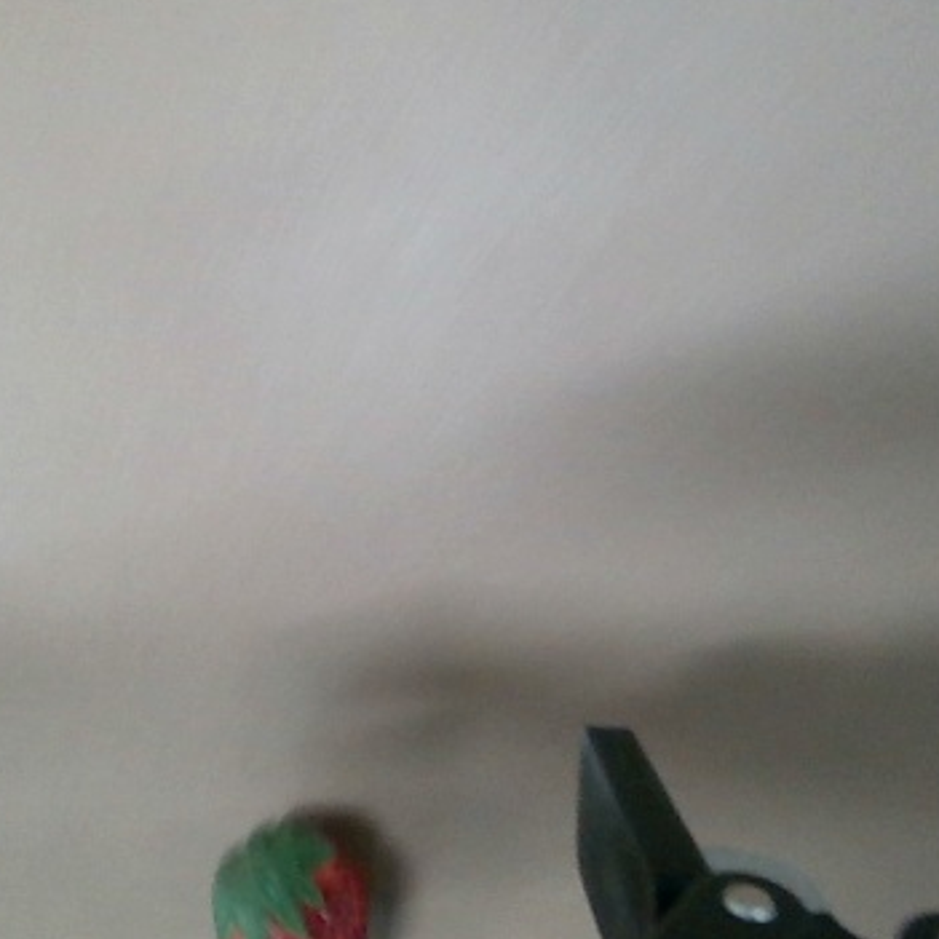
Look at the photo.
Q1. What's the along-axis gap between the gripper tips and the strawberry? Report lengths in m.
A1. ~0.047 m

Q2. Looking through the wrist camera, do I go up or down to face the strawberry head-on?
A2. down

